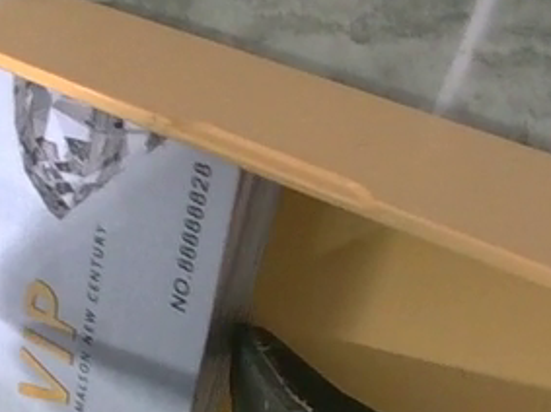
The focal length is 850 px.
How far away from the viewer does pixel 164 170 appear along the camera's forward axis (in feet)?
0.412

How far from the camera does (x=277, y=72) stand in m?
0.126

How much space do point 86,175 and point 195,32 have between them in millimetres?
33

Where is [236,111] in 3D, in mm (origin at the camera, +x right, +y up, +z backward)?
(-5, 12, -107)

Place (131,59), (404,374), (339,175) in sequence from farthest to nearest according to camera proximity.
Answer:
(404,374) > (131,59) > (339,175)

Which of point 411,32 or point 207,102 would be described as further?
point 411,32

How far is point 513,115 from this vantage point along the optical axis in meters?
0.127

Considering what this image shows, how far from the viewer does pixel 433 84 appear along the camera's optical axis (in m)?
0.130

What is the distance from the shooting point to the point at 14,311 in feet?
0.488

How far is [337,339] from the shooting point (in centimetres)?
14.8

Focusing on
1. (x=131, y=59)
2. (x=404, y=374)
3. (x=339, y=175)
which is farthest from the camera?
(x=404, y=374)

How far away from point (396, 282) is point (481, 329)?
0.57 inches

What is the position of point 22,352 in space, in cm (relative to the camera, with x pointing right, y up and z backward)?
(-4.7, -2.7, -15.0)

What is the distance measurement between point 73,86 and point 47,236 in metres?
0.042

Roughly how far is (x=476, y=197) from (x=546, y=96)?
33mm

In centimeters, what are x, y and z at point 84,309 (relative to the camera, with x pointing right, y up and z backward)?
(-3.3, -1.8, -14.1)

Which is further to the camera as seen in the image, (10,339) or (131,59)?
(10,339)

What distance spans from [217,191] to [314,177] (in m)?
0.030

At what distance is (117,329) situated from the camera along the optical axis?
0.139 meters

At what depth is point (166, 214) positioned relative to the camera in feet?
0.420

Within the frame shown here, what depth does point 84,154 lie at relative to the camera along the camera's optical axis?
131 millimetres
